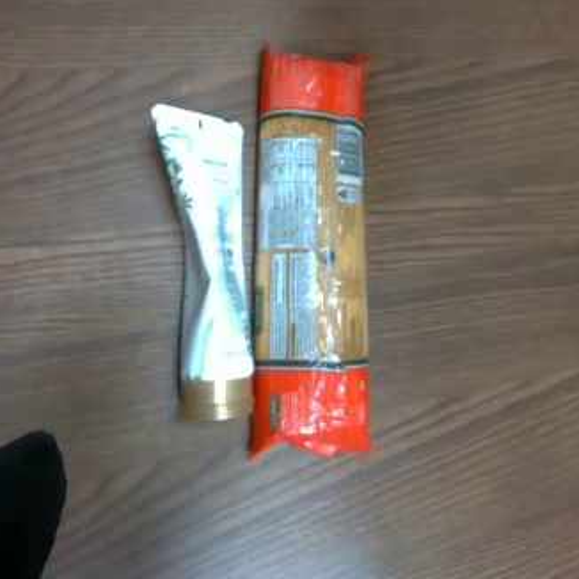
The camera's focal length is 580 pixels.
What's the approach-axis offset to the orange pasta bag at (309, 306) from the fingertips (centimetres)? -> 27.9 centimetres.
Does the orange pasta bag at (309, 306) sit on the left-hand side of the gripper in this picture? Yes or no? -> Yes.
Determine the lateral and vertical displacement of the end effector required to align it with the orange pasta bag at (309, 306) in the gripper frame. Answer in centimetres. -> 3.3 centimetres left, 13.5 centimetres down.
